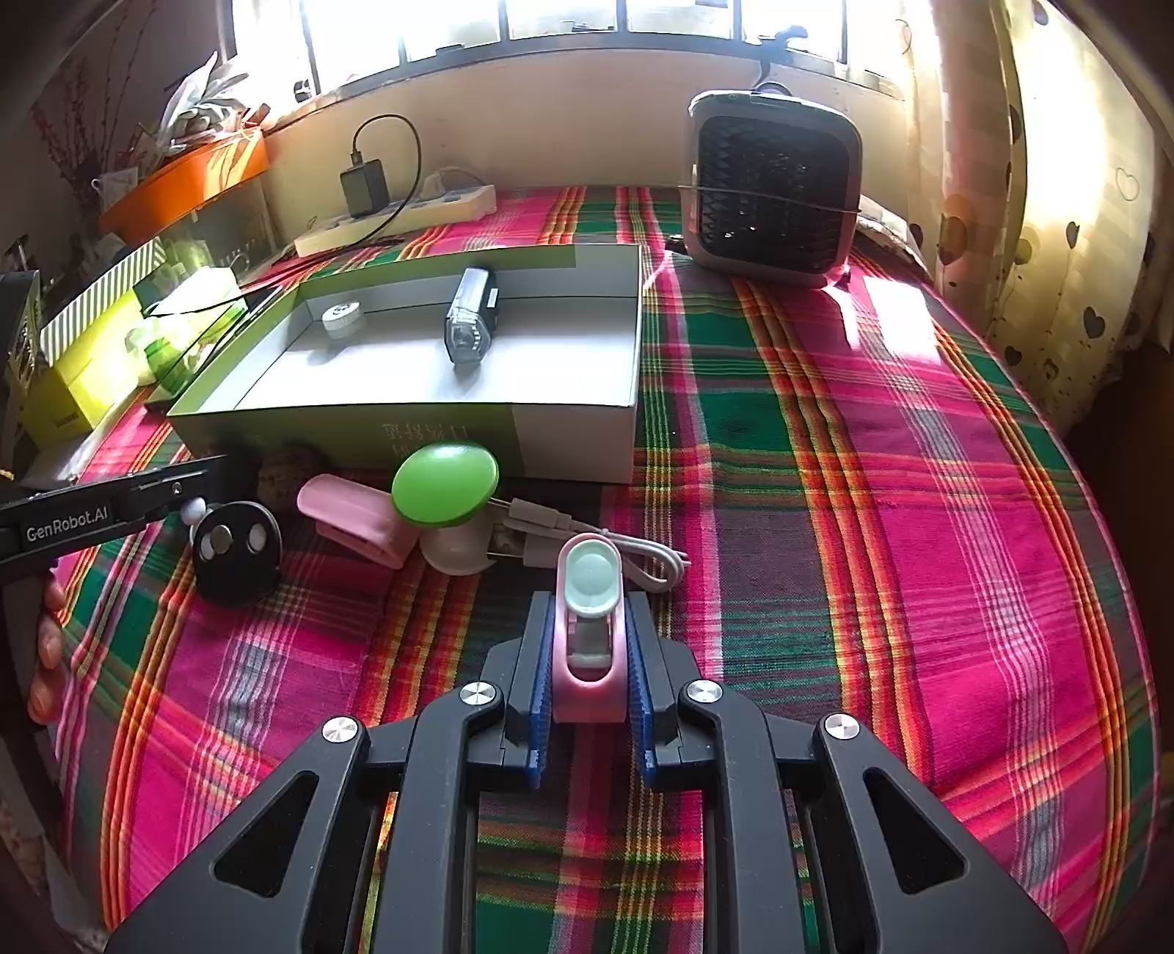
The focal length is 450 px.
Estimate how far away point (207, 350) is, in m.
0.308
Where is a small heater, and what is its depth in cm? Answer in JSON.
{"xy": [772, 203], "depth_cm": 22.0}
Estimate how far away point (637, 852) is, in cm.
8.6
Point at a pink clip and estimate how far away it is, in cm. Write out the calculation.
Pixel: (588, 677)
Opposite edges: (554, 627), (624, 627)
Size in the image = 624 - 554 = 70 px
Real size ≈ 1.7 cm
Depth = focal length · real size / size in the image = 450 · 1.7 / 70 = 10.9 cm
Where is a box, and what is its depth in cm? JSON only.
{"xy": [405, 382], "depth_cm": 21.2}
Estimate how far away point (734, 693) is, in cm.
7.6
